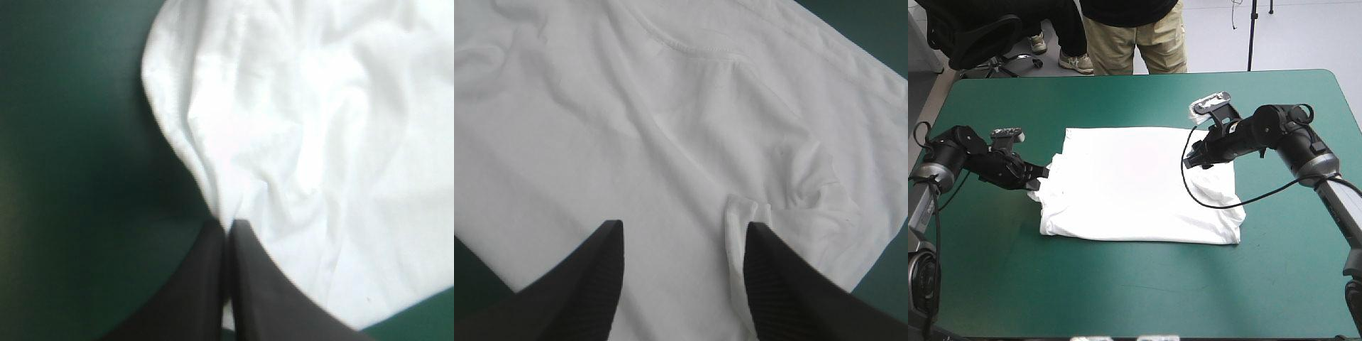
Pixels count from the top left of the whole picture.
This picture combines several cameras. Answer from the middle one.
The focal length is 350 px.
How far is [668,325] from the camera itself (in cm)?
25.7

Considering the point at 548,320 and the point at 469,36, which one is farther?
the point at 469,36

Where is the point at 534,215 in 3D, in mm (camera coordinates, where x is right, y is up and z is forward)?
(-121, -50, 292)

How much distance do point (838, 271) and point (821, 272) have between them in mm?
12

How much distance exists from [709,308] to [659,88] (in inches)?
7.14

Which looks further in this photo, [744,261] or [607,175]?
[607,175]

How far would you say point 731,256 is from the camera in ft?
0.843

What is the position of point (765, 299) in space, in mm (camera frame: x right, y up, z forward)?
(23, -40, 98)

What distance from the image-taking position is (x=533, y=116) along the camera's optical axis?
12.37 inches

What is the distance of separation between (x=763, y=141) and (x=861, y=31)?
131mm

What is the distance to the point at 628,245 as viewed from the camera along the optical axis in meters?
0.278

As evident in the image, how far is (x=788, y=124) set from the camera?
280 millimetres

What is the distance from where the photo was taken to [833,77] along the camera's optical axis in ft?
0.965

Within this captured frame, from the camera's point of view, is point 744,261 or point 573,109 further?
point 573,109

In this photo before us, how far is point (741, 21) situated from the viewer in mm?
312

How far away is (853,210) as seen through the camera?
0.258 meters

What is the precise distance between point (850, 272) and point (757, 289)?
0.594 ft
